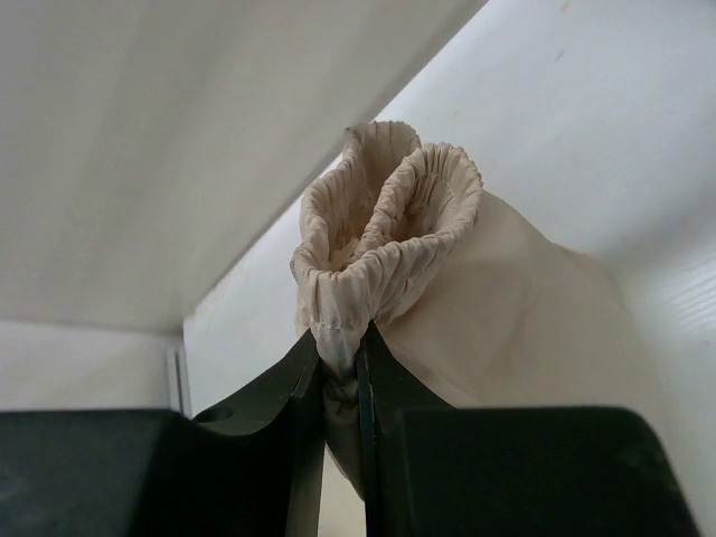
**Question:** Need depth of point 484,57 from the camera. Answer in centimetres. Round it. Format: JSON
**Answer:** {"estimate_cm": 51}

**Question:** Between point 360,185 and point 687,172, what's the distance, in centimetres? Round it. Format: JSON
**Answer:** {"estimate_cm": 31}

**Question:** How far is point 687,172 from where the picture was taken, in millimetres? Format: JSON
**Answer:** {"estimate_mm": 342}

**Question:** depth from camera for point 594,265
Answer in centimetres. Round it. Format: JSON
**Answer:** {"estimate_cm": 38}

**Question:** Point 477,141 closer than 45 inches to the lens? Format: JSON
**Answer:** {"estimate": true}

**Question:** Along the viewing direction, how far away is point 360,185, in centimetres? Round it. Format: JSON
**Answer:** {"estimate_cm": 17}

